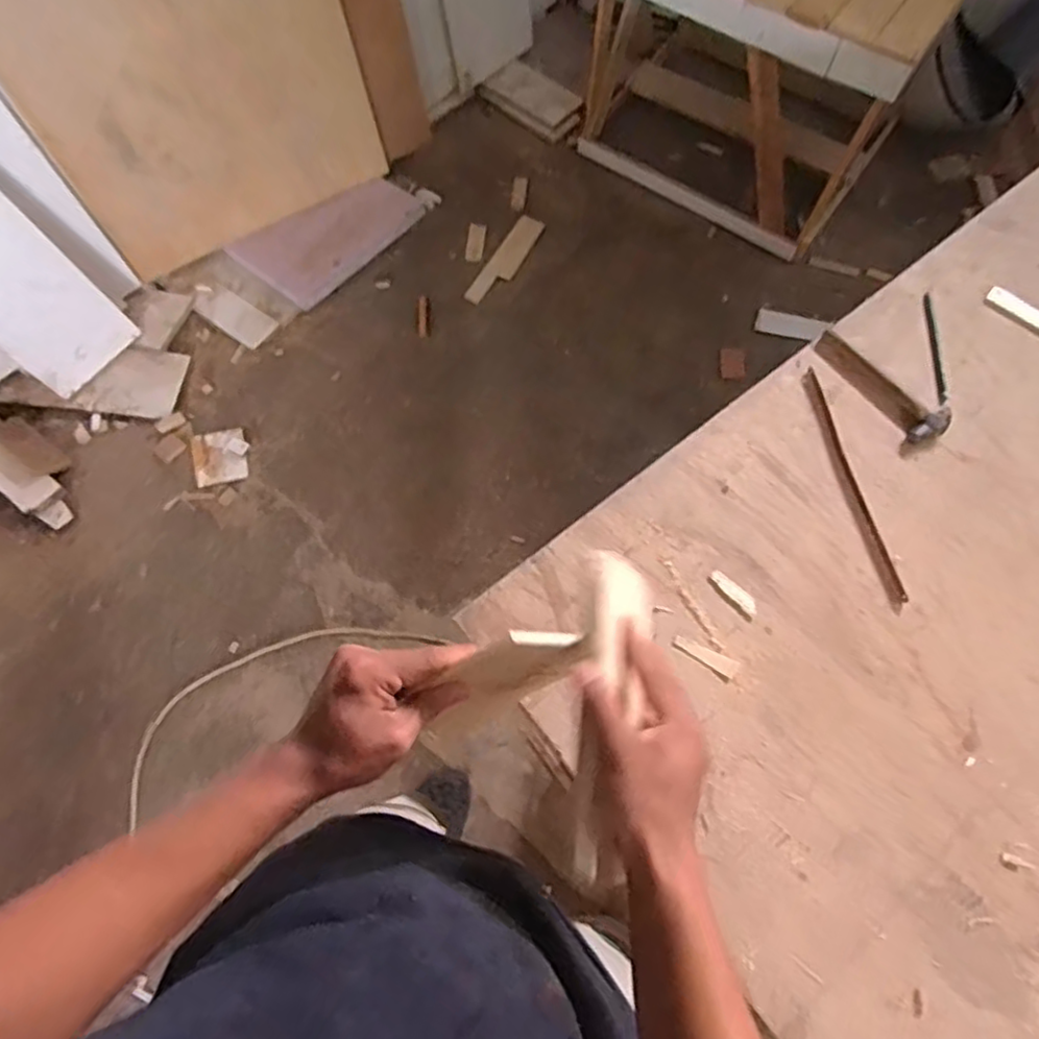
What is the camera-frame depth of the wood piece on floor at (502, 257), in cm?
184.1
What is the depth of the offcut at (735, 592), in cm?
74.5
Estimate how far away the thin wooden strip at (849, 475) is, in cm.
79.5
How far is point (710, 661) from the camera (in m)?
0.720
